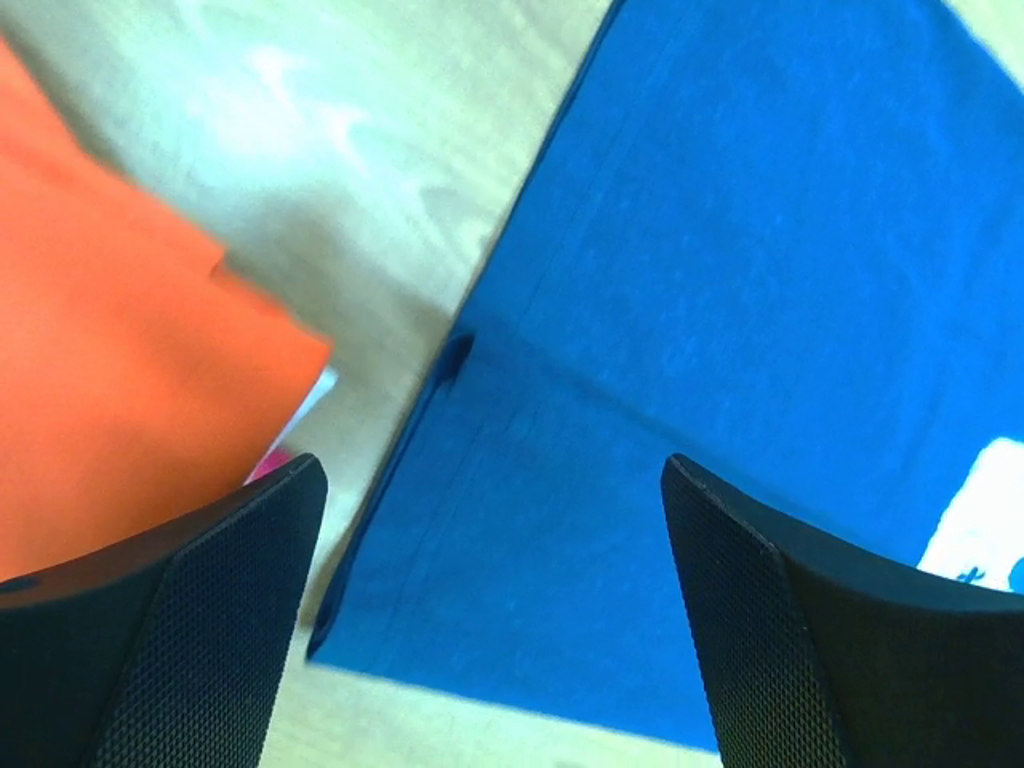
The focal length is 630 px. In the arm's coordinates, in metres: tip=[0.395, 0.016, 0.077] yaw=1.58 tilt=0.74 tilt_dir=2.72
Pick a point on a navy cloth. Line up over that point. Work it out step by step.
Navy cloth: pixel (756, 272)
Where the gripper would land: (431, 411)
Offset right in the picture ≈ 0.124 m
Offset up in the picture ≈ 0.043 m
Picture right, in the arm's axes = (cos(yaw), sin(yaw)) = (cos(1.58), sin(1.58)) = (-0.009, 1.000)
Picture up, in the arm's axes = (-sin(yaw), cos(yaw)) = (-1.000, -0.009)
Move = offset right * picture right + offset up * picture up = 0.124 * (-0.009, 1.000) + 0.043 * (-1.000, -0.009) = (-0.044, 0.124) m
Target = tip + move = (0.395, 0.016) + (-0.044, 0.124) = (0.351, 0.140) m
Length of the move = sqrt((-0.044)^2 + 0.124^2) = 0.132 m
Lined up to begin with (within 0.02 m)? 0.132 >= 0.02, so no
